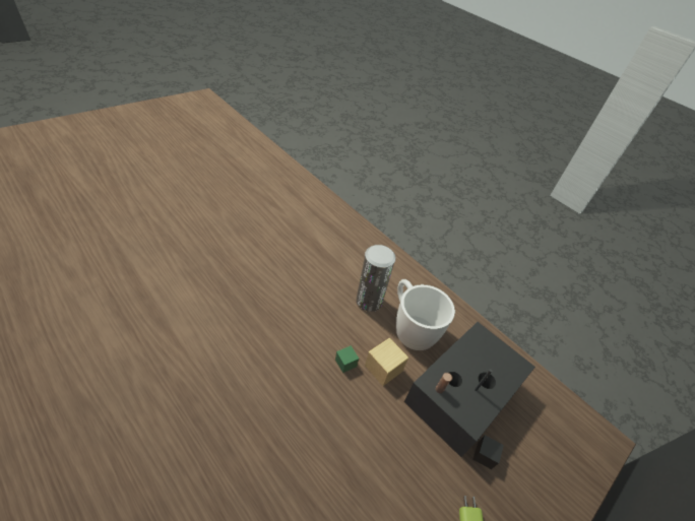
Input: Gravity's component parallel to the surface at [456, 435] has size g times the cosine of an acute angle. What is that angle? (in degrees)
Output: 0
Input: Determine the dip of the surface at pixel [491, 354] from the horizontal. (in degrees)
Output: 0
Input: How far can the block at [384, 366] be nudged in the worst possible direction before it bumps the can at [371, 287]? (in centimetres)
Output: 8.7
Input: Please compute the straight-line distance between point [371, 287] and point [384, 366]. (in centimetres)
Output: 14.4
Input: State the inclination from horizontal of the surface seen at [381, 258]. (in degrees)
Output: 1
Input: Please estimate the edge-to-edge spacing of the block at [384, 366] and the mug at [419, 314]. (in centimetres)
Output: 3.2
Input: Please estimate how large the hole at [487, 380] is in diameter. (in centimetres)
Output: 2.9
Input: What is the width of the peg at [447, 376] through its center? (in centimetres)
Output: 1.3
